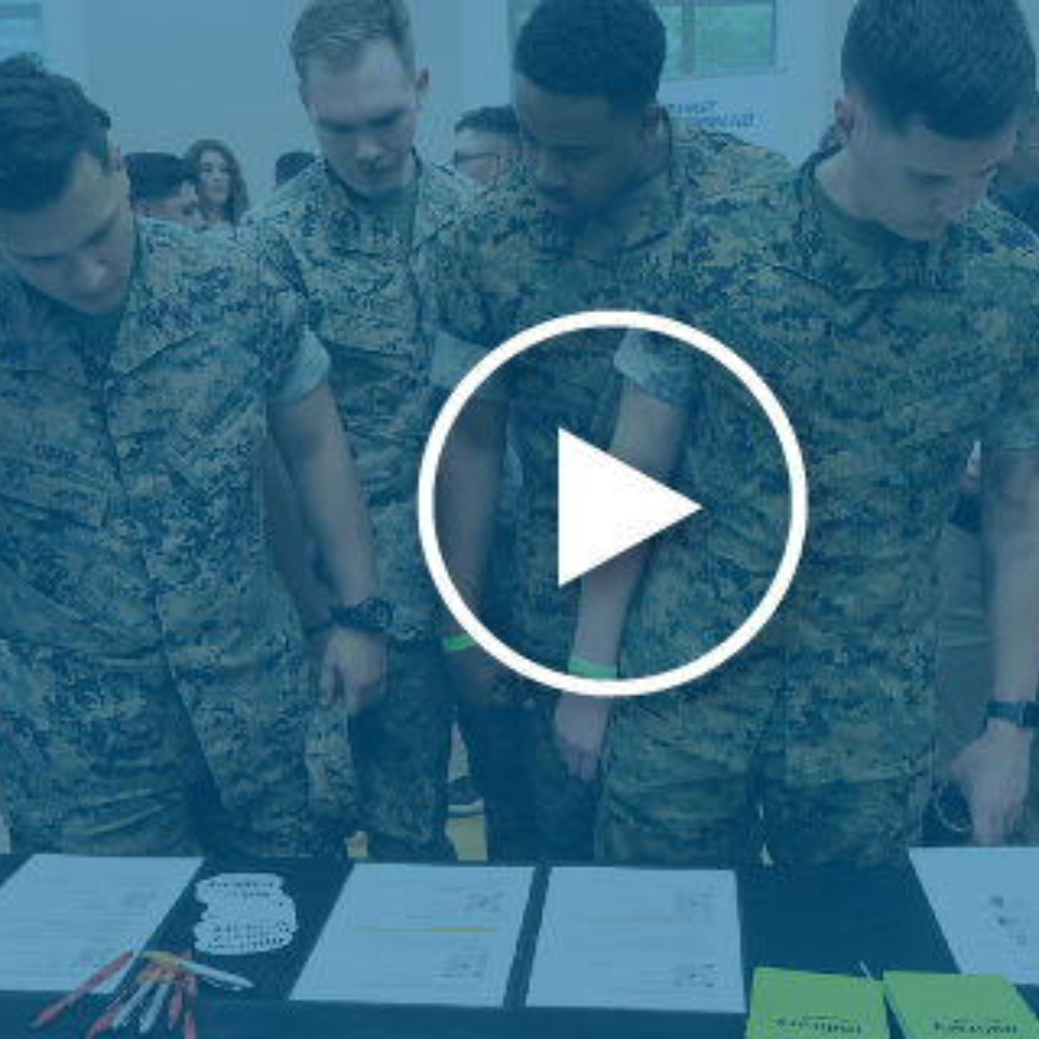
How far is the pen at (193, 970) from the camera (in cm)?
110.6
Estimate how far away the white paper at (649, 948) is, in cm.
116.3
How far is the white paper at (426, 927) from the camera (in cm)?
117.3
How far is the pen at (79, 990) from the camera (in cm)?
108.3
